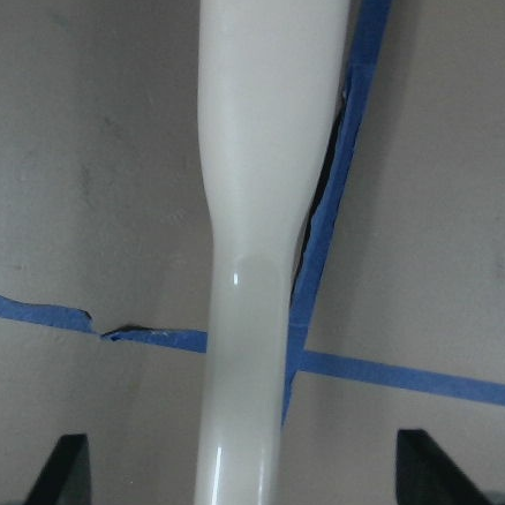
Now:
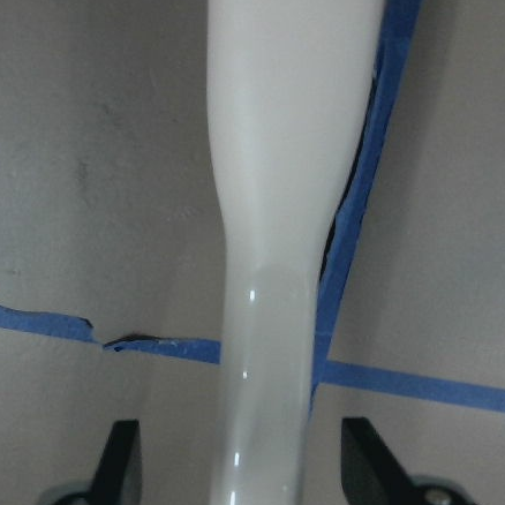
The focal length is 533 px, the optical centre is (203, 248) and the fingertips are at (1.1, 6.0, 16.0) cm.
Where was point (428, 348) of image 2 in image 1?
[393, 340]
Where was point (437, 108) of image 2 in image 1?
[399, 125]
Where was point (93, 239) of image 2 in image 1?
[94, 237]
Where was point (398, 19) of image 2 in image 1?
[364, 46]
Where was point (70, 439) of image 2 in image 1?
[68, 424]
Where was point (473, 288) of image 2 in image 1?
[433, 285]
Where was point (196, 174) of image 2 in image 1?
[188, 181]
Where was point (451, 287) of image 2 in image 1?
[413, 284]
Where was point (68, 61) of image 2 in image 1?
[75, 79]
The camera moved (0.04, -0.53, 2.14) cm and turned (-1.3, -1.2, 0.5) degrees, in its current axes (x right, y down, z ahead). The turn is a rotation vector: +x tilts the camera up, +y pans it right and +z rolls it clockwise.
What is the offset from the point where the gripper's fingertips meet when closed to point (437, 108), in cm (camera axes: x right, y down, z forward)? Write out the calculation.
In image 1: (399, 125)
Lens distortion: small
With the camera's turn undone = (399, 125) rotated by (1.3, 1.2, -0.5) degrees = (412, 109)
Shift in x = 412 - 437 = -25 px
Pixels from centre = 412 - 203 = 209 px
Depth = (focal length · move right - pixels from centre · move ahead) / shift = (533 · 0.04 - 209 · 2.14) / (-25) = (21.32 - 447.26) / (-25) = -425.94 / (-25) = 17.0 cm
Right of the camera = (x - centre x) · depth / focal length = (437 - 203) · 17.0 / 533 = 7.5 cm
Down from the camera = (y - centre y) · depth / focal length = (108 - 248) · 17.0 / 533 = -4.5 cm
From the fingertips = (right, down, depth) - fingertips = (7.5, -4.5, 17.0) - (1.1, 6.0, 16.0) = (6.4, -10.5, 1.0) cm
Between the fingers? no
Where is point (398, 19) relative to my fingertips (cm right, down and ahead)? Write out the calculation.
In image 1: (364, 46)
Lens distortion: small
With the camera's turn undone = (364, 46) rotated by (1.3, 1.2, -0.5) degrees = (376, 29)
Shift in x = 376 - 398 = -22 px
Pixels from centre = 376 - 203 = 173 px
Depth = (focal length · move right - pixels from centre · move ahead) / shift = (533 · 0.04 - 173 · 2.14) / (-22) = (21.32 - 370.22) / (-22) = -348.9 / (-22) = 15.9 cm
Right of the camera = (x - centre x) · depth / focal length = (398 - 203) · 15.9 / 533 = 5.8 cm
Down from the camera = (y - centre y) · depth / focal length = (19 - 248) · 15.9 / 533 = -6.8 cm
From the fingertips = (right, down, depth) - fingertips = (5.8, -6.8, 15.9) - (1.1, 6.0, 16.0) = (4.7, -12.8, -0.1) cm
Between the fingers? no
